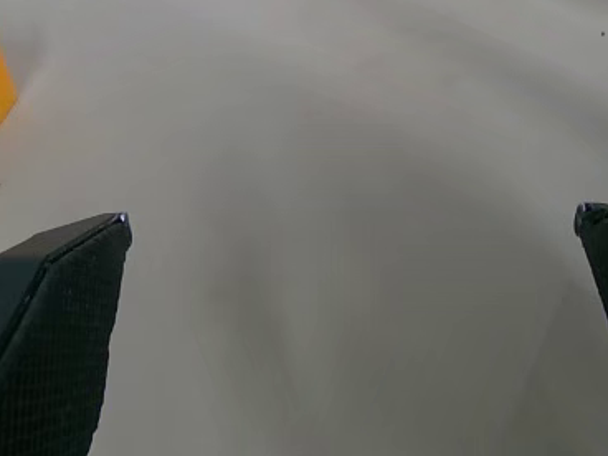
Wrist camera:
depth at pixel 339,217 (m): 0.214
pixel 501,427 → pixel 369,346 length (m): 0.041
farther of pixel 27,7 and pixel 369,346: pixel 27,7
